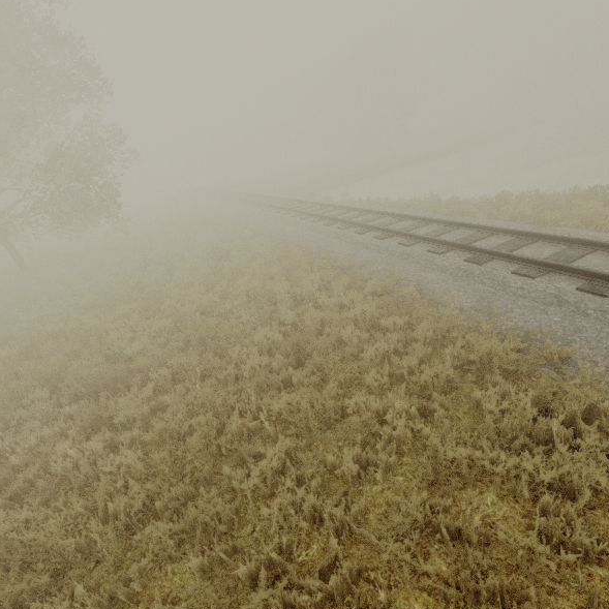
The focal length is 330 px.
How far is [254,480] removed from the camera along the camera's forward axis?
3.98m

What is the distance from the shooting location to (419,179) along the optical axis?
2724 cm

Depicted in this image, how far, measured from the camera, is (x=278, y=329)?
7622 millimetres

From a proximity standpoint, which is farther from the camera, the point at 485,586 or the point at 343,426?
the point at 343,426

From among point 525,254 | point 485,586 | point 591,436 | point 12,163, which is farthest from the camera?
point 12,163

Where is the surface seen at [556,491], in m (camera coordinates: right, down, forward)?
(2.81, 2.08, 3.79)

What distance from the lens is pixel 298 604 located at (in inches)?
120

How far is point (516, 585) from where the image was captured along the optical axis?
10.2 ft

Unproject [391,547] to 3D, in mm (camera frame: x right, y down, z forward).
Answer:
(776, 2179, 3023)

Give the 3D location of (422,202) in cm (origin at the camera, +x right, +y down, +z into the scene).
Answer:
(533, -466, 1508)

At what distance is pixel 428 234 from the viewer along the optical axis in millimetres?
10410

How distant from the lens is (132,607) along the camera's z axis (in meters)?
3.46

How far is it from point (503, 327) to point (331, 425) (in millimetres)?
3538

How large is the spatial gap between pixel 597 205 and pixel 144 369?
14161mm

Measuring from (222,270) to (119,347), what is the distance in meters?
4.63

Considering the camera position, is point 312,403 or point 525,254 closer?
point 312,403

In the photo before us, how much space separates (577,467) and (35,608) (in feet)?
19.0

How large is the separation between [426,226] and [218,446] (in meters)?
9.64

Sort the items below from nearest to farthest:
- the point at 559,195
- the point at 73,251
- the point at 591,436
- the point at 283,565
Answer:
the point at 283,565 < the point at 591,436 < the point at 559,195 < the point at 73,251

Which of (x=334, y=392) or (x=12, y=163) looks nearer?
(x=334, y=392)
